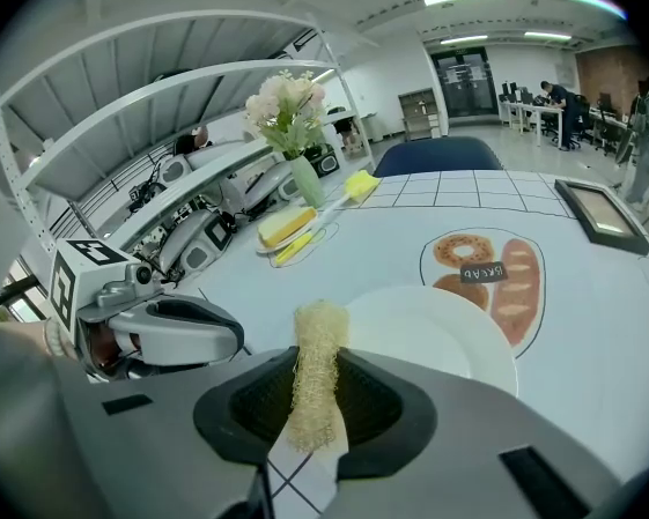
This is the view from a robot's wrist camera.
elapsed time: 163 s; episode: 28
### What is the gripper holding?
A pale yellow, fibrous loofah scrubber.

### distance camera point 333,343
(in centimeters) A rough figure will do. Leave out the unit.
10

### For the log: distance between point 346,291 and the yellowish loofah scrubber @ 317,369 in centimeters? A rough figure will do. Leave out the unit.
11

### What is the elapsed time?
The elapsed time is 163 s.

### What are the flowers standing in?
A light green vase.

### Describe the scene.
A gripper is working over a white table with a plate, a vase of flowers, a brush, a dark frame and a picture of bread on it. Other gripper-like devices with black-and-white markers are on the left. Behind the table is a bright office with desks, chairs and a person standing.

